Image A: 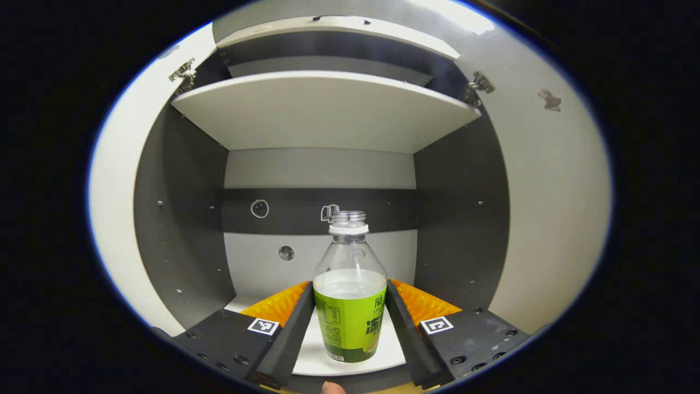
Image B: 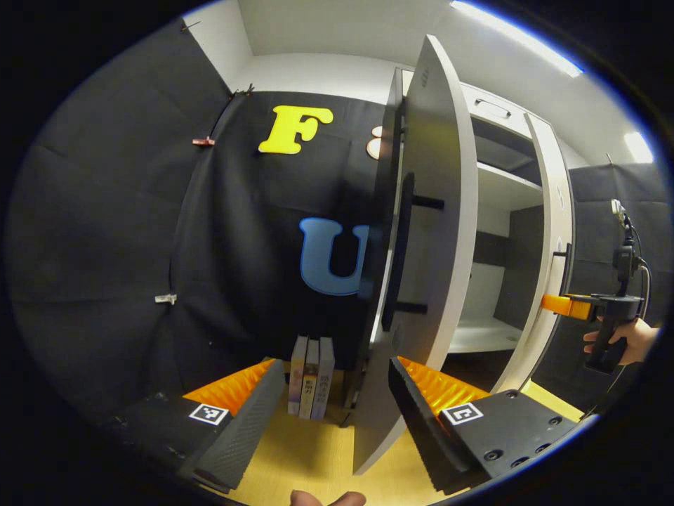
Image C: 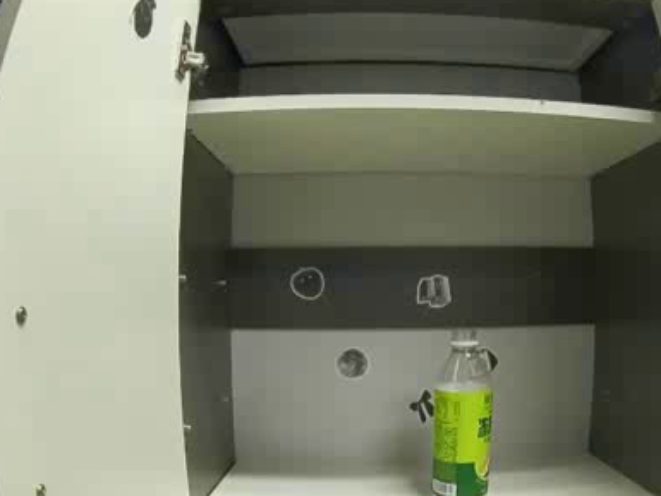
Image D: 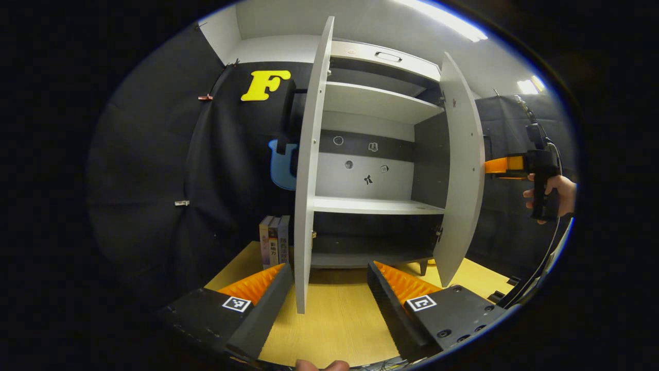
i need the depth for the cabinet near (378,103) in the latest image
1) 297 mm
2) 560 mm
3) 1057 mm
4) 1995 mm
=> 2
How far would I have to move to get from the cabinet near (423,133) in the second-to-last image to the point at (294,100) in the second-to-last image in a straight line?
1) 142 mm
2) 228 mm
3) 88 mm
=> 1
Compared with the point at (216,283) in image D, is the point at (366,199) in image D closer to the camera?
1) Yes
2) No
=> 2
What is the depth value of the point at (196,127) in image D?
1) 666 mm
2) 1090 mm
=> 1
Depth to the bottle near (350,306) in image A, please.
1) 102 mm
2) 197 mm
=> 1
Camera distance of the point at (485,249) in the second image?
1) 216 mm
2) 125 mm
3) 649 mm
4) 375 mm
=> 3
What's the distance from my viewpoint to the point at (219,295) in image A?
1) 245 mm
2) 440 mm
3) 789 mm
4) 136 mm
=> 1
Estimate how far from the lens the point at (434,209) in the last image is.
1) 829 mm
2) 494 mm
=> 2
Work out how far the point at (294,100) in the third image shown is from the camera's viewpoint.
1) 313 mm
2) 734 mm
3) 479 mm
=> 3
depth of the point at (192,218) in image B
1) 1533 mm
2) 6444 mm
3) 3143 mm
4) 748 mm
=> 4
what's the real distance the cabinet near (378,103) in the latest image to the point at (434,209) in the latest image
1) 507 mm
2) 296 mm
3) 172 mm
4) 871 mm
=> 1
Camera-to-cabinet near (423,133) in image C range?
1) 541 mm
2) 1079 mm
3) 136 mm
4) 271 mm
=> 1
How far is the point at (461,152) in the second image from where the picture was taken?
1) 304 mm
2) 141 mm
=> 2
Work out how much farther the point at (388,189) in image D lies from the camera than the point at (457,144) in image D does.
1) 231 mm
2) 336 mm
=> 2
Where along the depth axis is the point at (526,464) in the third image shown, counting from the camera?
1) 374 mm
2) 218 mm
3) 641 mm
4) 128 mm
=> 3
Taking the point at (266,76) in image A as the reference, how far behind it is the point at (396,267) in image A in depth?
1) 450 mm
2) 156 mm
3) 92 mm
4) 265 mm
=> 4
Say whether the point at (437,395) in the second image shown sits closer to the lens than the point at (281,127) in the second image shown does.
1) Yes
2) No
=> 1
